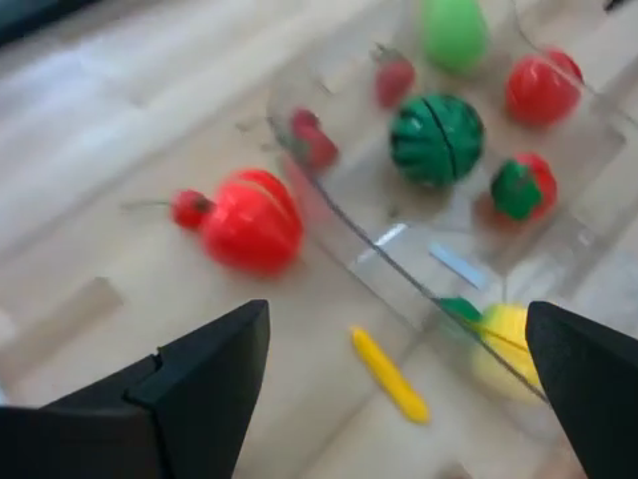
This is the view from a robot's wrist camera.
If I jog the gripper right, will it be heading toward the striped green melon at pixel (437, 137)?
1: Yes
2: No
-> 1
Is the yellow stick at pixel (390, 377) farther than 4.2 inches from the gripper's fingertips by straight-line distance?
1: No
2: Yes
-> 2
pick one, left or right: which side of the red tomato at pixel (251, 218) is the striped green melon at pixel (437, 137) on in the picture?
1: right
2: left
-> 1
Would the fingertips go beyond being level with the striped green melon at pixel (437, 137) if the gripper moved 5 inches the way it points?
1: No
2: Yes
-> 1
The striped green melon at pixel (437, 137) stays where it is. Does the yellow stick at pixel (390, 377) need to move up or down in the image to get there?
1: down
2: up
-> 2
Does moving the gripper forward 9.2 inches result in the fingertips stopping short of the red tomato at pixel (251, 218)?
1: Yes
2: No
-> 2
